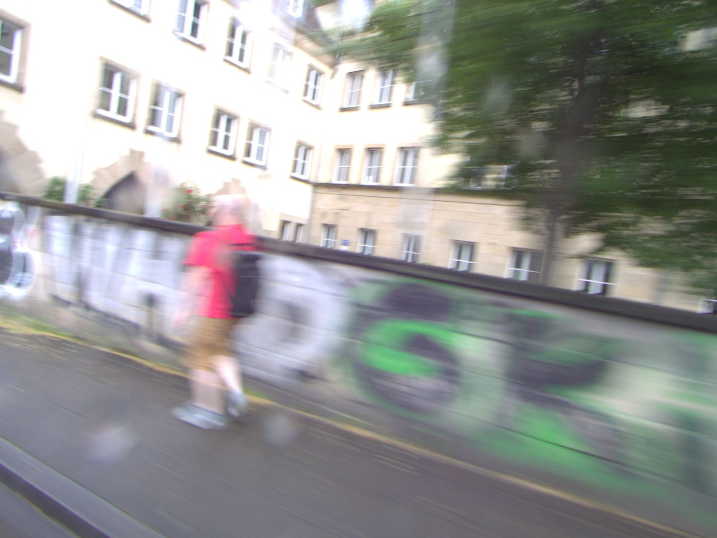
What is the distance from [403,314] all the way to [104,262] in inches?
159

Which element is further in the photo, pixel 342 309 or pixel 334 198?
pixel 334 198

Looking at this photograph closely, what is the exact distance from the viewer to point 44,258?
623cm

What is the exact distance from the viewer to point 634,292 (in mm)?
14295

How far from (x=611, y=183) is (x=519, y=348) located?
5.35ft

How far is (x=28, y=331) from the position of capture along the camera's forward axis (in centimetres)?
620

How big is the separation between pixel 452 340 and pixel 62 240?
5430mm

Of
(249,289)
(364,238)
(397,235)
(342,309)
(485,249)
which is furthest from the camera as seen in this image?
(364,238)

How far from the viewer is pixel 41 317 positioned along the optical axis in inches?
243

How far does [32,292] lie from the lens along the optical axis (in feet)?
20.7

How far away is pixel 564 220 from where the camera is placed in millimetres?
4251

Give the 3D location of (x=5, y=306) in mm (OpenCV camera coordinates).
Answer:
(-5139, 536, 6590)

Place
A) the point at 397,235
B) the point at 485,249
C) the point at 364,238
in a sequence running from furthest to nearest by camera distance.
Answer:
the point at 364,238 → the point at 397,235 → the point at 485,249

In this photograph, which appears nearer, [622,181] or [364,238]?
[622,181]

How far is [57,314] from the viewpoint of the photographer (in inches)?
236

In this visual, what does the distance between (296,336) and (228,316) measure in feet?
2.87

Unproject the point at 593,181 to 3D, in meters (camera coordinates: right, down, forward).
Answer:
(1.99, -0.71, 3.69)

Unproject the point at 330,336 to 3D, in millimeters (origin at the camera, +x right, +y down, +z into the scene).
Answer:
(-238, 573, 3859)

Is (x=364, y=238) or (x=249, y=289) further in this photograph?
(x=364, y=238)

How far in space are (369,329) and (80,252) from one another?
429 centimetres

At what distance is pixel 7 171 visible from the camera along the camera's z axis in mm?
14668

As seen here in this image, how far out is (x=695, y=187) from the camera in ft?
11.7

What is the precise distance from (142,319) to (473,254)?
15281 mm
